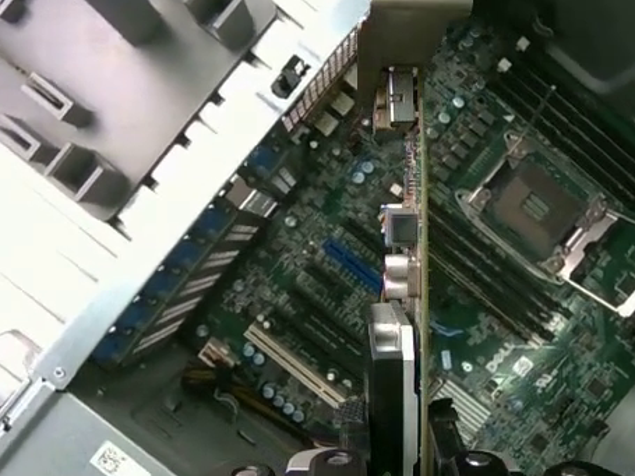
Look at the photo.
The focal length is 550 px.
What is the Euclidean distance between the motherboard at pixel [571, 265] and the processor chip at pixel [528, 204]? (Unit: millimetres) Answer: about 54 mm
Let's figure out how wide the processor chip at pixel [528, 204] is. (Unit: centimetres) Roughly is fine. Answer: about 5 cm
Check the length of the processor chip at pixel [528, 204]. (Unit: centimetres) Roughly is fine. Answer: about 7 cm
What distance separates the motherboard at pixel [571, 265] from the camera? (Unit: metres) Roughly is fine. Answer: about 0.39 m
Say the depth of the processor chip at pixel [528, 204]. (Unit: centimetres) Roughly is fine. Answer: about 40 cm
